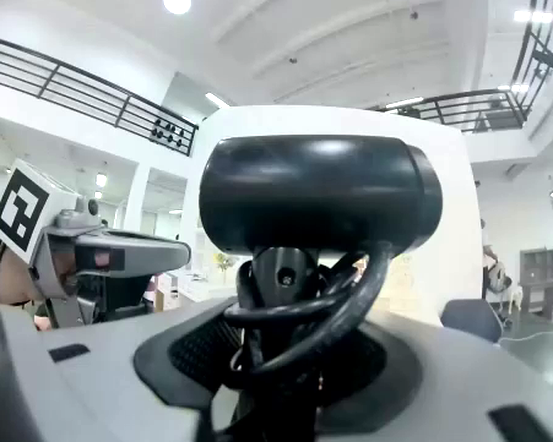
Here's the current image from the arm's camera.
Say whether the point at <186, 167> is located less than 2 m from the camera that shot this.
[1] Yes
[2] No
2
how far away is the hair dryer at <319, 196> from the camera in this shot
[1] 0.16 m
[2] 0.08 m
2
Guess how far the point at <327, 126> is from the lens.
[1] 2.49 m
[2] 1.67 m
2
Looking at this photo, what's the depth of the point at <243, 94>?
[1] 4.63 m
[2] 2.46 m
1
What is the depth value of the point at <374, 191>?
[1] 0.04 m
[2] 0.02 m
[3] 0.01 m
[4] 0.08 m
4
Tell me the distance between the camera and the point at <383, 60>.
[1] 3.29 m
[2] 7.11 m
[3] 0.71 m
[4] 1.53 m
1
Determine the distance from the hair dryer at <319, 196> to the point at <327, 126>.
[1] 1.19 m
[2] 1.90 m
2
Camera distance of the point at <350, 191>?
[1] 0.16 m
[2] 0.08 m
2
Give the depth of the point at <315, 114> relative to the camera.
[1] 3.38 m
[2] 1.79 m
2
